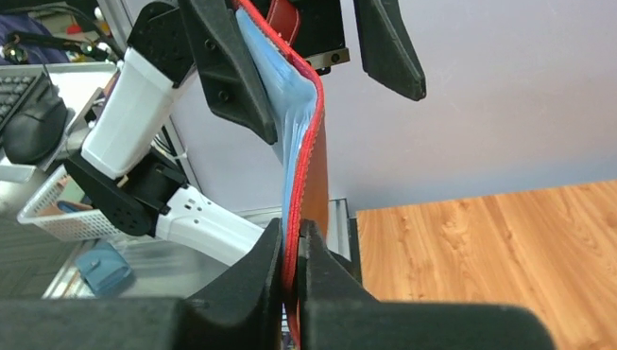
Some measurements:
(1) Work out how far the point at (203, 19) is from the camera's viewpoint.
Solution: Looking through the camera, the point at (203, 19) is about 0.198 m away.
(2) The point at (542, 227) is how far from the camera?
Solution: Looking through the camera, the point at (542, 227) is about 0.687 m away.
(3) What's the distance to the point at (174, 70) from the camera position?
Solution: The camera depth at the point at (174, 70) is 0.362 m.
